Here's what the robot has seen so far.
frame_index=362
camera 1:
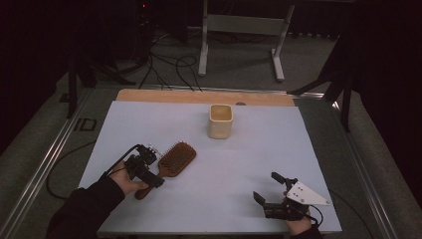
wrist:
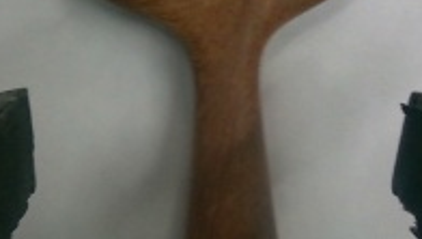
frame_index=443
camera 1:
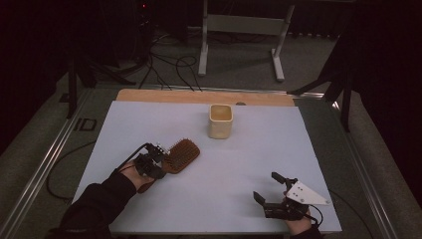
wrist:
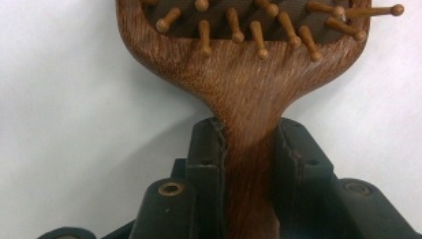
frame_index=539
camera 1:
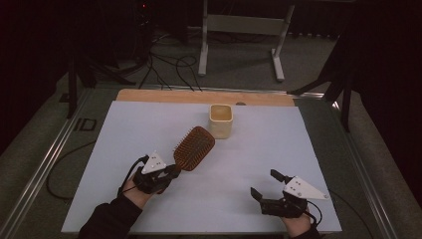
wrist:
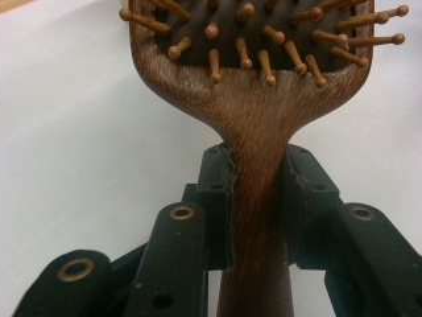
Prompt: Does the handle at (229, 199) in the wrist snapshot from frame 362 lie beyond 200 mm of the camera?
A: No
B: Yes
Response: A

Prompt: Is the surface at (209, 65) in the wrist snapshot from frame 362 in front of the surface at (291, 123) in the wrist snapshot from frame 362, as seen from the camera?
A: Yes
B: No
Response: A

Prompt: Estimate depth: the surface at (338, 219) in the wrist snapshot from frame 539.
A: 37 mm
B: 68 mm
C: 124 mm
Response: B

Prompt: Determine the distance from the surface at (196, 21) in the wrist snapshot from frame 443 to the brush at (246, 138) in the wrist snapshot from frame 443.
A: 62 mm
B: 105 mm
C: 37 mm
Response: C

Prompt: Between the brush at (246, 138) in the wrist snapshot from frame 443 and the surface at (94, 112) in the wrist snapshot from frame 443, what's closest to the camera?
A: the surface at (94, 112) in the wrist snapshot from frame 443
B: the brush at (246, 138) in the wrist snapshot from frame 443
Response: B

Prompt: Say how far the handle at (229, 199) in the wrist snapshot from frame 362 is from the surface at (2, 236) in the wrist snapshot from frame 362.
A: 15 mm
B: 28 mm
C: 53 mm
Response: C

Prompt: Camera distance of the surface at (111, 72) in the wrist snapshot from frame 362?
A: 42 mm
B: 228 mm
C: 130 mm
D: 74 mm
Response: C

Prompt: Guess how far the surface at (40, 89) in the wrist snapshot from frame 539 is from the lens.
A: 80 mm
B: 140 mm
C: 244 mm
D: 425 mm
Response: C

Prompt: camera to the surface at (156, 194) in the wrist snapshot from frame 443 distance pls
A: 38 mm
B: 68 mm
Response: B

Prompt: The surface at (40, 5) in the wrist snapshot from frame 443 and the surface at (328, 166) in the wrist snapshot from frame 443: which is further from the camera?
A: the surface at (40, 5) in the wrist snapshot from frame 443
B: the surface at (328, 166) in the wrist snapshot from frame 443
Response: A

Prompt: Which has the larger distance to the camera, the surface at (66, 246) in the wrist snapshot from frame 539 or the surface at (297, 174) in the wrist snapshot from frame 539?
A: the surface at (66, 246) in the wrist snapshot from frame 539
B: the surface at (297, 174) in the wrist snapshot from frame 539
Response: A

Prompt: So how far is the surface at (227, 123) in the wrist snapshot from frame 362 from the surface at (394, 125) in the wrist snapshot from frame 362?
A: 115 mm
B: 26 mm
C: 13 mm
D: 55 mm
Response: D

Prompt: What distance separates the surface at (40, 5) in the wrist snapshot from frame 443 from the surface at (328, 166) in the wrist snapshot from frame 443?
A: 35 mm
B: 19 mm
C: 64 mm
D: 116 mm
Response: D

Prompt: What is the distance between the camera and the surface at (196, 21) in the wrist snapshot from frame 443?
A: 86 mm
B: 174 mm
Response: A

